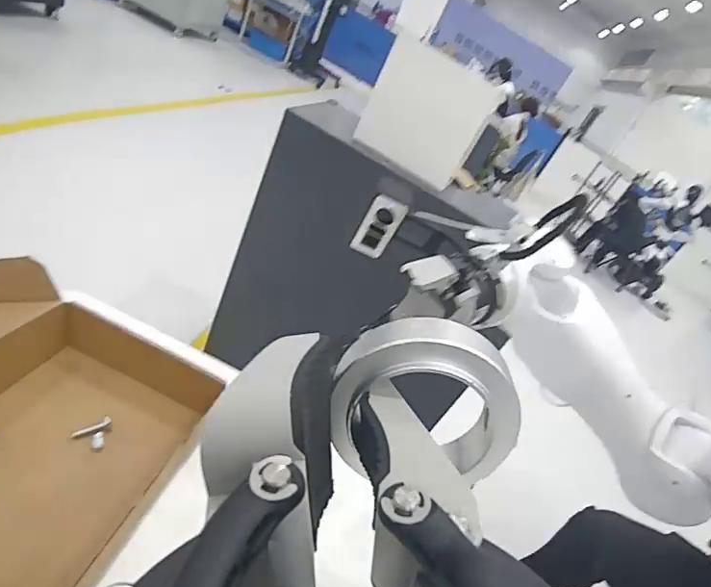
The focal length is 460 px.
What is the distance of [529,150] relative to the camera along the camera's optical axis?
5.16 m

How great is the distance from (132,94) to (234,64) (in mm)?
2330

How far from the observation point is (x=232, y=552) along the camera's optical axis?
0.231 ft

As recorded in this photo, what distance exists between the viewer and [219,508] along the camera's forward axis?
0.08m

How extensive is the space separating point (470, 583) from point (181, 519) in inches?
18.13

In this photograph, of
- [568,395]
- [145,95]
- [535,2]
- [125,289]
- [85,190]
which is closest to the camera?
[568,395]

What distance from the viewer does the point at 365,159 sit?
106.6 centimetres

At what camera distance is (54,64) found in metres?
3.33

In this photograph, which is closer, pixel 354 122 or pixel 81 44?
pixel 354 122

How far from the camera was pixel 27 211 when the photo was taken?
1.93 metres

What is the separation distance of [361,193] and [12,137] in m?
2.17

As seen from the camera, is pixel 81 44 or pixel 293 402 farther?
pixel 81 44

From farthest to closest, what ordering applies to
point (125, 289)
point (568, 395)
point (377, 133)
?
1. point (125, 289)
2. point (377, 133)
3. point (568, 395)

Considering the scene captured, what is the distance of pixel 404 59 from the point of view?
1.08 metres

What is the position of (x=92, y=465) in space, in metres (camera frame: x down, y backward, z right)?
(0.175, -0.444, -0.275)

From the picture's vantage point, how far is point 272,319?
1323 millimetres

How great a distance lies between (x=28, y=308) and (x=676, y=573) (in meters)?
1.37

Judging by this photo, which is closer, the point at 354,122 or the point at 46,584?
the point at 46,584

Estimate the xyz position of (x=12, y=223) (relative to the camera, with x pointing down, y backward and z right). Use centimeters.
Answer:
(-28.4, -181.9, -135.8)

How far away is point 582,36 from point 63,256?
7.57m

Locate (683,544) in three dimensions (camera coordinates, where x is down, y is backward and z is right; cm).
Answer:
(60.3, -102.4, 81.1)

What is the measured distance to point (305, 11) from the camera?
17.862ft

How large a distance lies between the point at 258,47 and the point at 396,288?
5.71 metres
